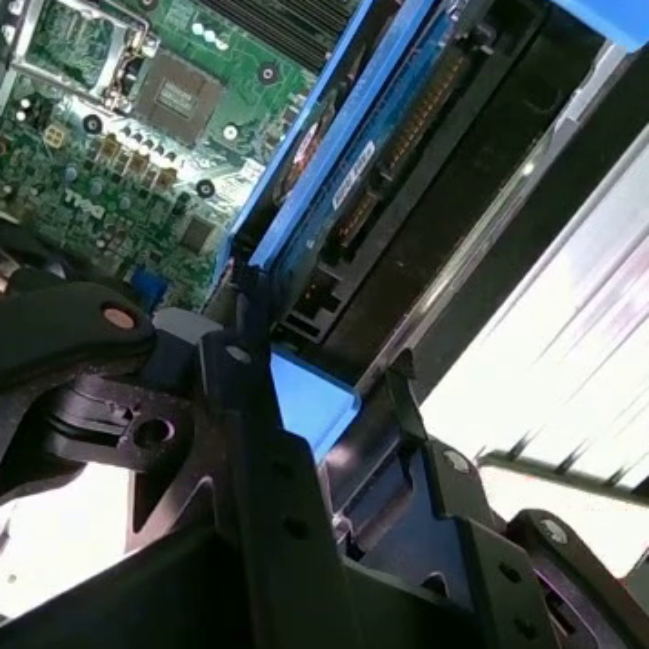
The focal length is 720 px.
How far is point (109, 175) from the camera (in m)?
0.43
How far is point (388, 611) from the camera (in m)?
0.09
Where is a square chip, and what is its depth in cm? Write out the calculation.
Pixel: (177, 102)
Opposite edges: (144, 82), (210, 116)
Span in pixels = √((210 - 144)² + (116 - 82)²) = 74 px
Physical span ≈ 4.1 cm
Depth = focal length × physical span / span in pixels = 720 × 4.1 / 74 = 39.9 cm
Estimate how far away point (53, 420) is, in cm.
10.4
